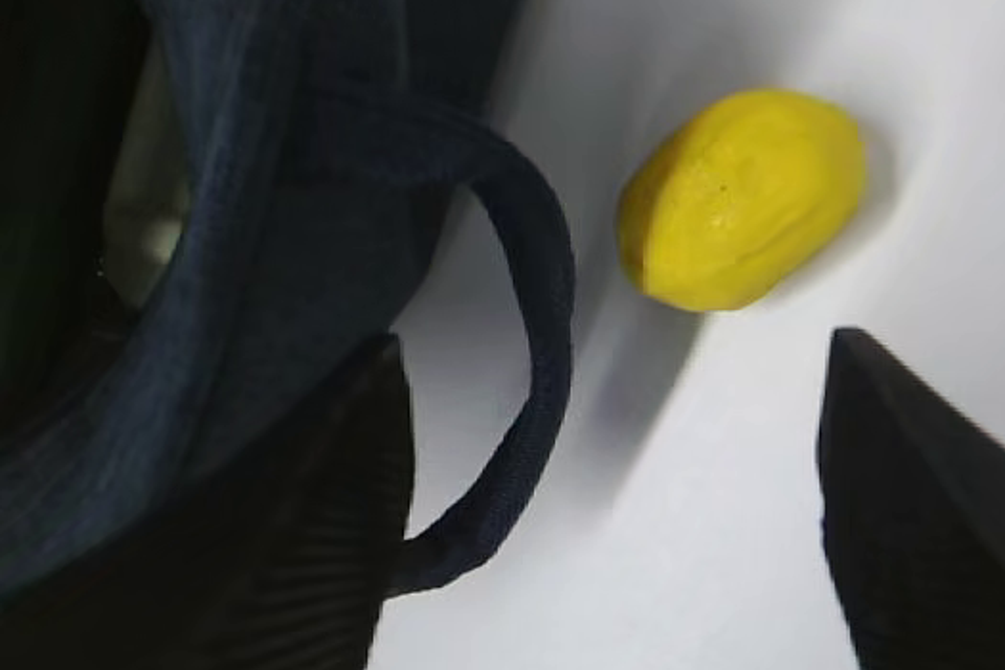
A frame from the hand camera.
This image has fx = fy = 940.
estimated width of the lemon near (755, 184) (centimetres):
4.5
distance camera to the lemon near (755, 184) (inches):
8.9
